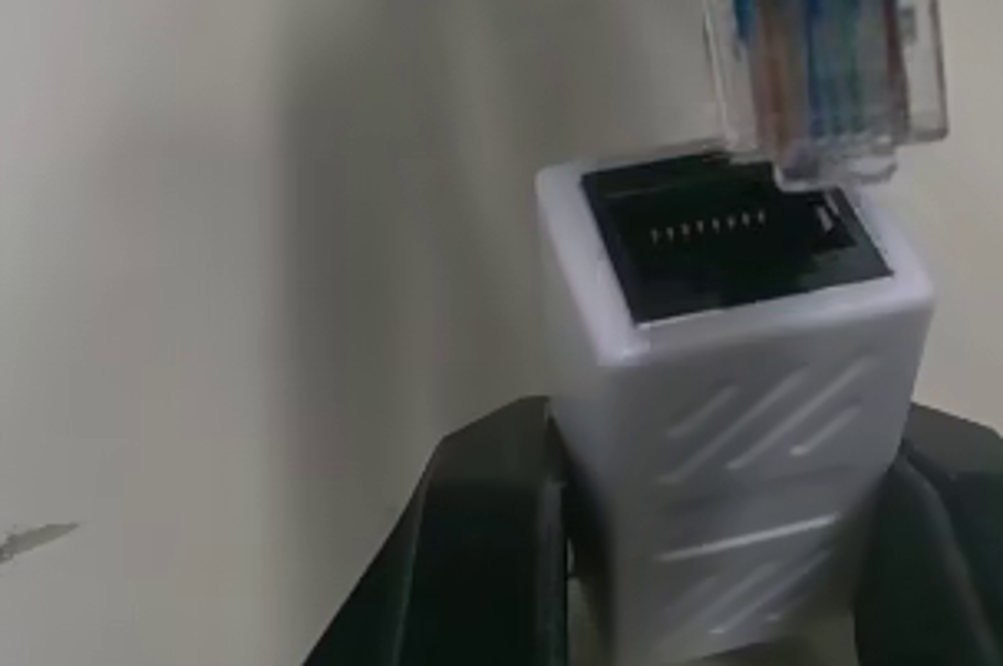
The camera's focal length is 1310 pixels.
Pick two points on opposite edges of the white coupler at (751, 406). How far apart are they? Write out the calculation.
Actual size ≈ 3.4 cm
Edge pixels: (709, 142), (785, 620)
Apparent size = sqrt((785 - 709)^2 + (620 - 142)^2) = 484 px
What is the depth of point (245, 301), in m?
0.129
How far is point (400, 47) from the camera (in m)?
0.163
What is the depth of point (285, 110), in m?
0.153
